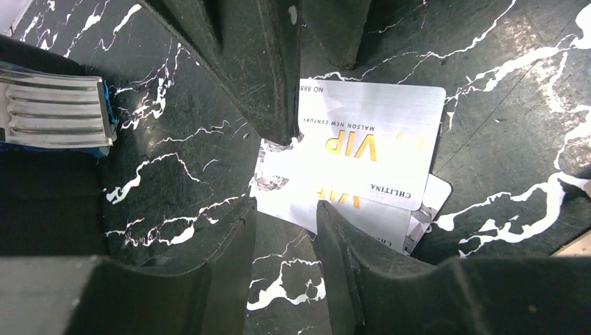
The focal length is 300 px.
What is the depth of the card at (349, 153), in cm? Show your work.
Actual size ≈ 5.5 cm
Endpoints: (340, 191), (367, 83)
Size in pixels = √((367 − 340)² + (191 − 83)²) = 111 px
Distance from the camera = focal length × actual size ÷ size in pixels = 300 × 5.5 ÷ 111 = 14.9 cm
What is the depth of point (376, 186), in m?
0.143
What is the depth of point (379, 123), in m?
0.144
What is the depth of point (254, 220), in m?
0.142
